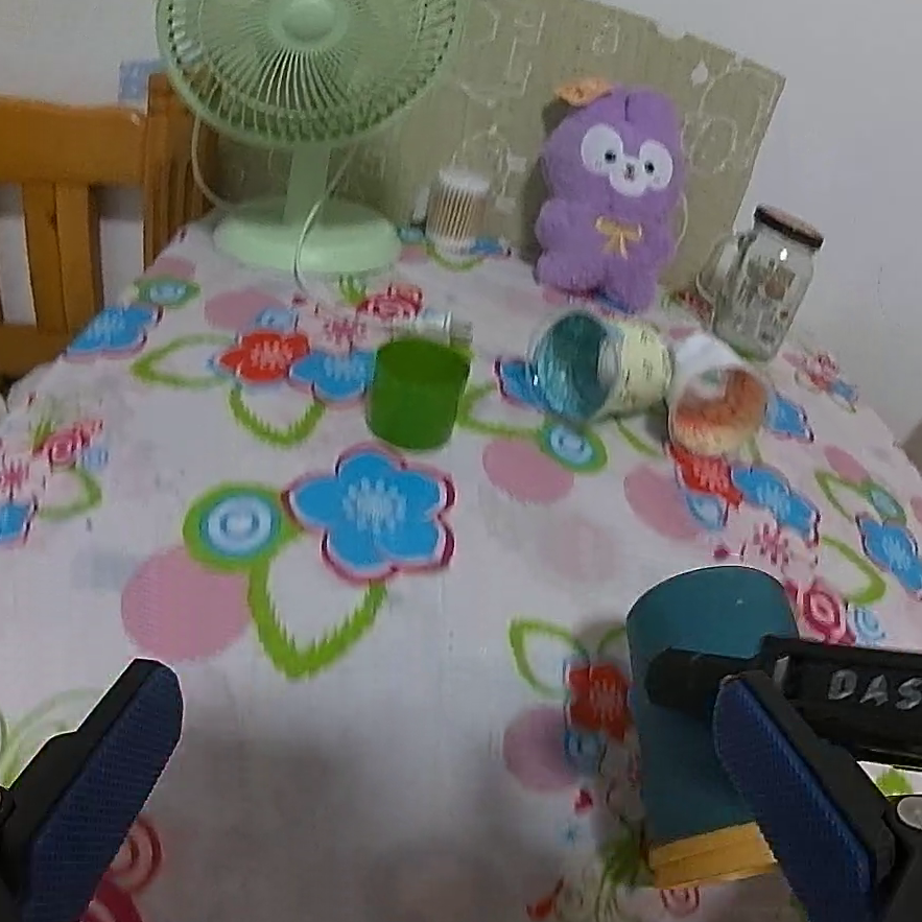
[request] Tapping the purple plush toy on its right side as the camera sees it: will that move the purple plush toy away from the green cup? Return JSON.
[reply] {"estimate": "no"}
[request] For someone standing across from the camera and looking straight back at it, is the green cup to the right or left of the purple plush toy? Return JSON.
[reply] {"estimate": "right"}
[request] Suppose a fan blew on the green desk fan from the side that faces away from the centre of the picture. Which way would it get pushed, right or left? Return JSON.
[reply] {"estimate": "right"}
